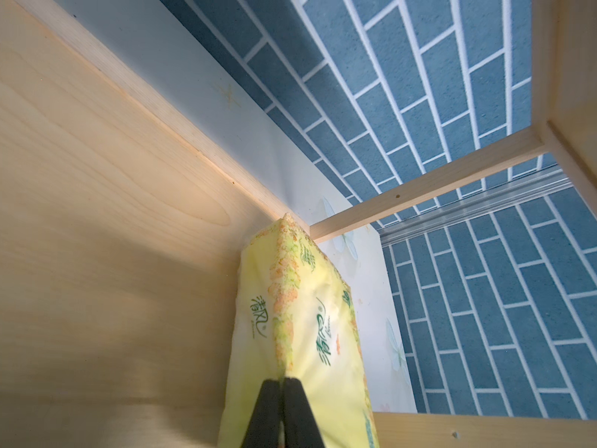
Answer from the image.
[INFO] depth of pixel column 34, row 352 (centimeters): 8.2
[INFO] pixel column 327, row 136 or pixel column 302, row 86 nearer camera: pixel column 302, row 86
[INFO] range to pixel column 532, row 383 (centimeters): 42.8
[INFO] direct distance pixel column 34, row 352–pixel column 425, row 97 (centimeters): 44.0
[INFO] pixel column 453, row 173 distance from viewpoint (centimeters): 20.5
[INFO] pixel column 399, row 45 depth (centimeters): 30.3
